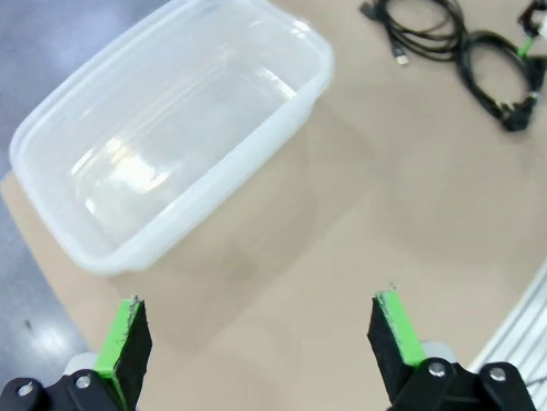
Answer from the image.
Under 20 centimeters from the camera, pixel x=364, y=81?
no
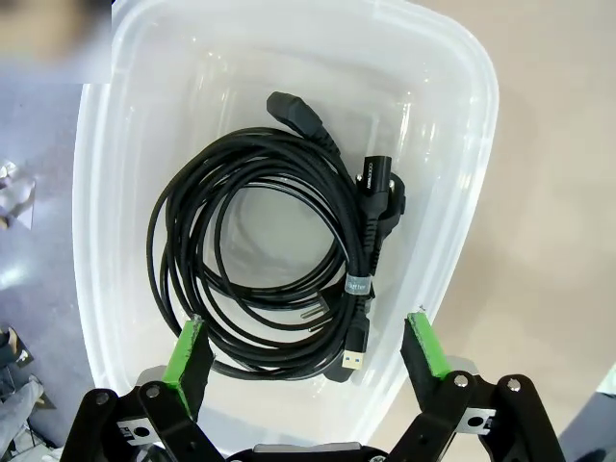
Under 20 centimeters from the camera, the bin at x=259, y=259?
no
